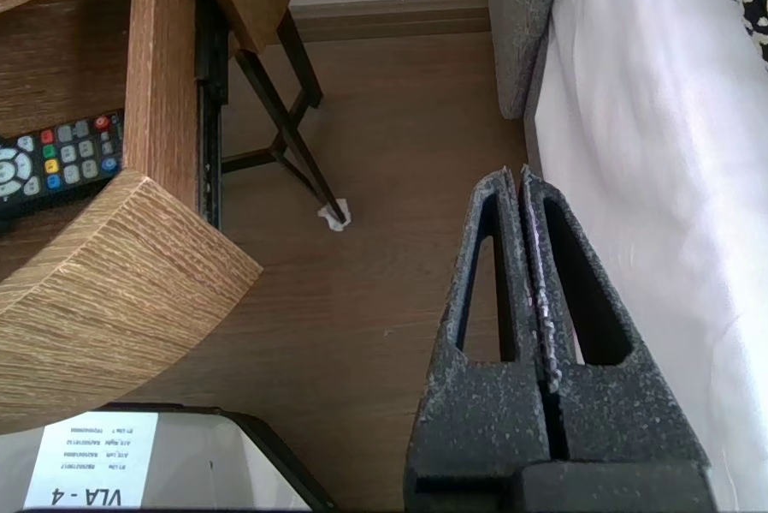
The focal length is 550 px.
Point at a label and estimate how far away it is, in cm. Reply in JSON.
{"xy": [91, 471], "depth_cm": 48.6}
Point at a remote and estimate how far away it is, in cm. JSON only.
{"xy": [18, 175], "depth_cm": 34.9}
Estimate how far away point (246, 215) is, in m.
0.875
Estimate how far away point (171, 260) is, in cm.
26.0
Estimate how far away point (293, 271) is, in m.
0.838
